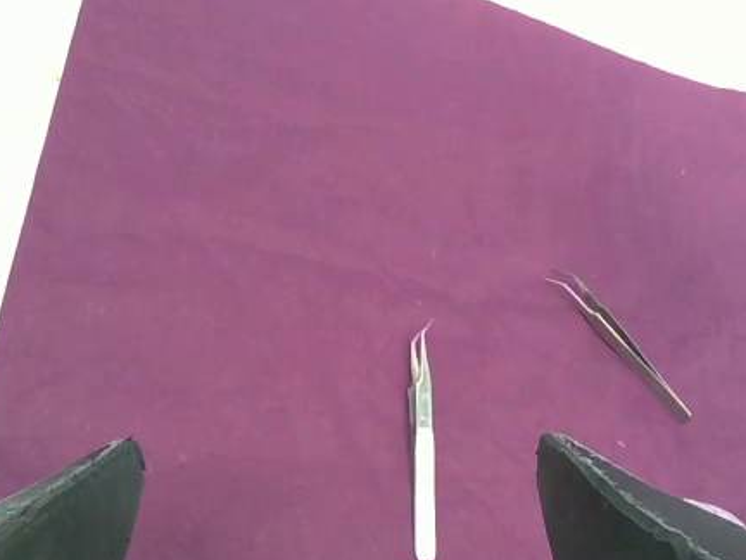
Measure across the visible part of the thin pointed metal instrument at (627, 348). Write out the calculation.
Actual size ≈ 11.6 cm
Opposite edges: (555, 272), (692, 416)
Size in pixels = √((692 − 555)² + (416 − 272)²) = 199 px
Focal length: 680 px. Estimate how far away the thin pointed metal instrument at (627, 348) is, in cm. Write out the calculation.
Depth = focal length × actual size / size in pixels = 680 × 11.6 / 199 = 39.6 cm
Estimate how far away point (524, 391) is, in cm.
35.6
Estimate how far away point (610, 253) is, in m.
0.446
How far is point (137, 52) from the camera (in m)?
0.369
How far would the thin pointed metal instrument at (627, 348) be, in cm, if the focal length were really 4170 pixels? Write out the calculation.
Depth = focal length × actual size / size in pixels = 4170 × 11.6 / 199 = 243.1 cm
